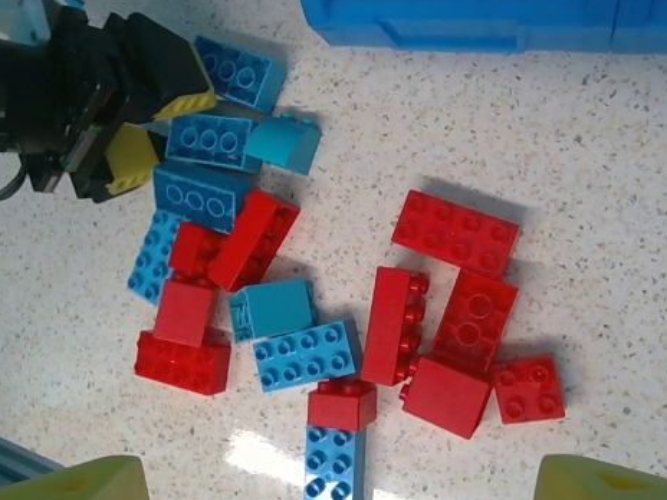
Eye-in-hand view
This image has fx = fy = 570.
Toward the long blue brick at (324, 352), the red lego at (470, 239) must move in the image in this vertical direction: down.
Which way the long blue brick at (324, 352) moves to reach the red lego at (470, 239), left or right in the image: right.
